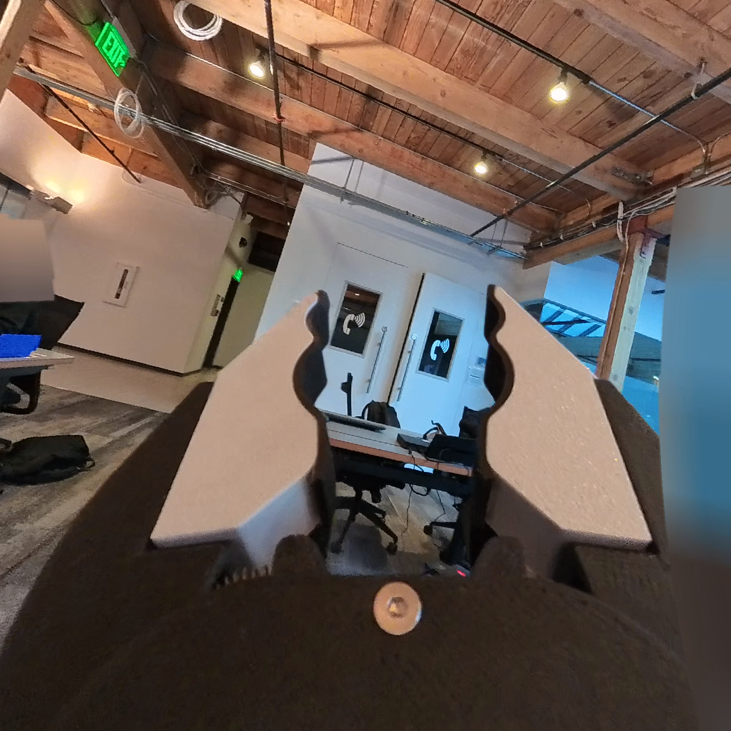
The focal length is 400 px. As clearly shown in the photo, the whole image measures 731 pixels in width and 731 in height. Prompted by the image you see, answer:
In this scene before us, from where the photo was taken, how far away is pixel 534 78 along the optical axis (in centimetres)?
266.7

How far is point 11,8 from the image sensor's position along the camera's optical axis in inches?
96.58

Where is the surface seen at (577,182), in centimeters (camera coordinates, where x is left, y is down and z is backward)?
(-220.4, -189.7, -373.2)

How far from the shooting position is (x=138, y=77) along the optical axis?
12.552 ft

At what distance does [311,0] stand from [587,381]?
3.723 meters

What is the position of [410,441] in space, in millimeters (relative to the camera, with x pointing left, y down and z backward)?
(-252, 360, -2036)

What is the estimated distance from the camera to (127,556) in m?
0.067

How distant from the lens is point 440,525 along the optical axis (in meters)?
3.118

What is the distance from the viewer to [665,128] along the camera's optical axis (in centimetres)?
267.9

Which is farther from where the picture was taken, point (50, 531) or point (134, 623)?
point (50, 531)

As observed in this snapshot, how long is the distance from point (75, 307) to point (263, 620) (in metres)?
2.934

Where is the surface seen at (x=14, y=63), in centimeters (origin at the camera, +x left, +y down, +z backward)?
(215.8, -191.3, -261.9)

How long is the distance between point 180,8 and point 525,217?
3676 mm

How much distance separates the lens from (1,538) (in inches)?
76.41

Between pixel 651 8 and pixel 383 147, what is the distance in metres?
2.706

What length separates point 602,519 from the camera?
62 millimetres

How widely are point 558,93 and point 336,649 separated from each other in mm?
3328

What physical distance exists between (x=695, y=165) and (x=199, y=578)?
4123 mm

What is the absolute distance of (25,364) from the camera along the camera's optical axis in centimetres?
193.3
